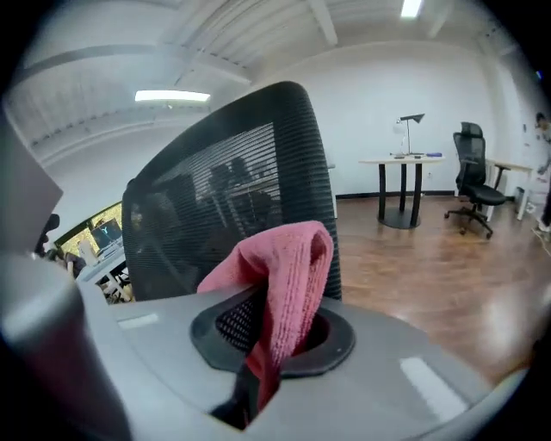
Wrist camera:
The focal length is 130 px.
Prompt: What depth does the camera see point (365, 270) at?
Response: About 84.3 cm

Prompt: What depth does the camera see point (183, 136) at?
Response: About 14.2 cm

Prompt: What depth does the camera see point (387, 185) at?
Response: About 170.5 cm

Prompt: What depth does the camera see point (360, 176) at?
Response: About 186.1 cm

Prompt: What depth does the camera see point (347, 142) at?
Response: About 171.4 cm

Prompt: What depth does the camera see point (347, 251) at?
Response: About 109.6 cm

